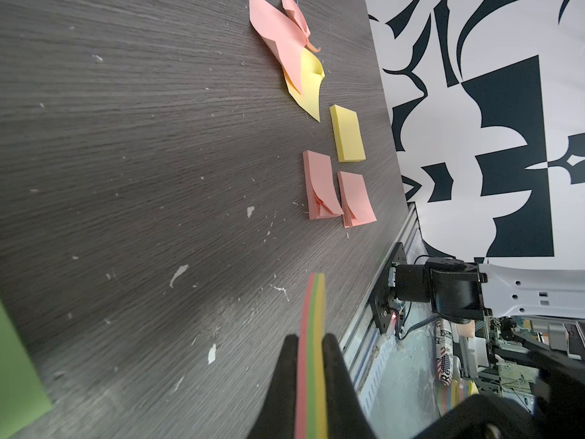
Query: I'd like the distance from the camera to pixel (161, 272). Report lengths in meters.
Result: 0.157 m
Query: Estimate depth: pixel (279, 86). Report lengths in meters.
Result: 0.264 m
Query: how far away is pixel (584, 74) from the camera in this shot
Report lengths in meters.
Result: 0.440 m
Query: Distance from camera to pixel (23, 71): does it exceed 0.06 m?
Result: yes
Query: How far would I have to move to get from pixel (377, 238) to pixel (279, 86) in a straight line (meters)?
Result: 0.313 m
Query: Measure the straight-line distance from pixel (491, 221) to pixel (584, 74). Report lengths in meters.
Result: 0.326 m
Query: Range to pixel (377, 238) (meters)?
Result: 0.460 m
